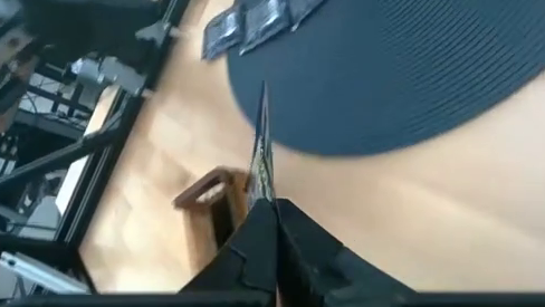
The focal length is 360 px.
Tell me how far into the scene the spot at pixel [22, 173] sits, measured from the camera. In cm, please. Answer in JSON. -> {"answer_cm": 50.3}
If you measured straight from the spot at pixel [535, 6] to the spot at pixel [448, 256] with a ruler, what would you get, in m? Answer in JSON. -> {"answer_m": 0.177}
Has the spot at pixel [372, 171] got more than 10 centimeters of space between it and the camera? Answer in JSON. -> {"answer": true}
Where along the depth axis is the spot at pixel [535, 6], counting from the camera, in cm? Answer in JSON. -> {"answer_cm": 25.5}
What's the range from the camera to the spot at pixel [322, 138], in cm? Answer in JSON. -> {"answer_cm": 33.6}
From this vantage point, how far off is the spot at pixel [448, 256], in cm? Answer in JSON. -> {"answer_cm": 24.5}
